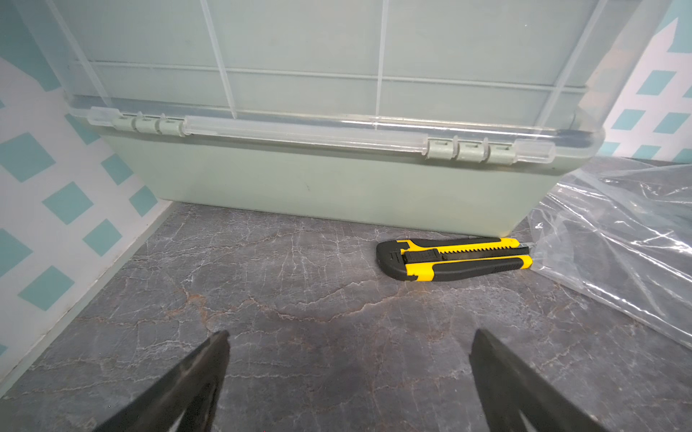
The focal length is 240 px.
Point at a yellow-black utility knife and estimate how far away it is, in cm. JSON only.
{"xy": [412, 260], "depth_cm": 21.3}
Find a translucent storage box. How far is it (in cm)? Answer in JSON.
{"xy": [404, 113], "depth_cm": 16.3}
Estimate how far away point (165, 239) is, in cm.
24.7
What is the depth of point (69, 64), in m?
0.177
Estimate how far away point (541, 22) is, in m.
0.127
